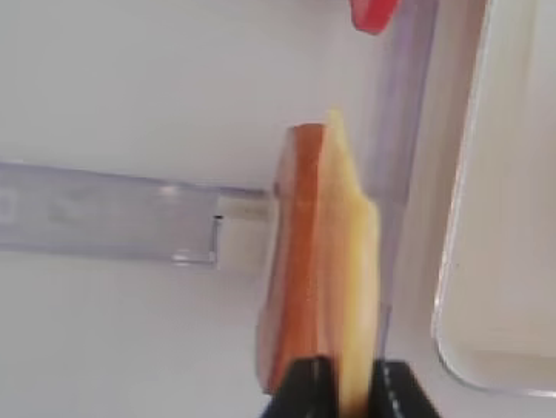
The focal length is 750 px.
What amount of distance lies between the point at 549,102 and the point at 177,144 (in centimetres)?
15.8

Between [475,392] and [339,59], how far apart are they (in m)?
0.159

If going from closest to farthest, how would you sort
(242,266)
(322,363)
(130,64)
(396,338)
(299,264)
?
(322,363), (299,264), (242,266), (130,64), (396,338)

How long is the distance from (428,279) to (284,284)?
4.49 inches

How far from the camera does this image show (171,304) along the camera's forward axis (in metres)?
0.313

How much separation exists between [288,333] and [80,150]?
129 millimetres

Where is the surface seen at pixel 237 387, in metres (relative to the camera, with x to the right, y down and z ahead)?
(-0.017, 0.075, 0.320)

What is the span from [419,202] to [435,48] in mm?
64

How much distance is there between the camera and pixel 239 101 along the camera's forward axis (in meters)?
0.306

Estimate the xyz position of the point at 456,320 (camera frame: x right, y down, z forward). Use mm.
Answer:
(79, 49, 327)

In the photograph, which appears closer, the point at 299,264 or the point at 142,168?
the point at 299,264

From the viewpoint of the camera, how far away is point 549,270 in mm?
327

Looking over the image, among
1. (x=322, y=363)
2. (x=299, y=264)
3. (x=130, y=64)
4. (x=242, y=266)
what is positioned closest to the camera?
(x=322, y=363)

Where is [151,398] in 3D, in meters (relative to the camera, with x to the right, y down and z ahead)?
(-0.052, 0.078, 0.318)

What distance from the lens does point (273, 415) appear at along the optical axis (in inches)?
3.79

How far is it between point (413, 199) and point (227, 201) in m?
0.078

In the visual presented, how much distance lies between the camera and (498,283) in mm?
326

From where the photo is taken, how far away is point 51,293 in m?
0.309

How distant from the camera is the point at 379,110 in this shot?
1.019 ft

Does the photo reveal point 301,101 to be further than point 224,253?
Yes

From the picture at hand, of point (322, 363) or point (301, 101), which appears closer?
point (322, 363)

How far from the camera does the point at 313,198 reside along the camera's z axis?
8.71 inches

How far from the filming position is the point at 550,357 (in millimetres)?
332
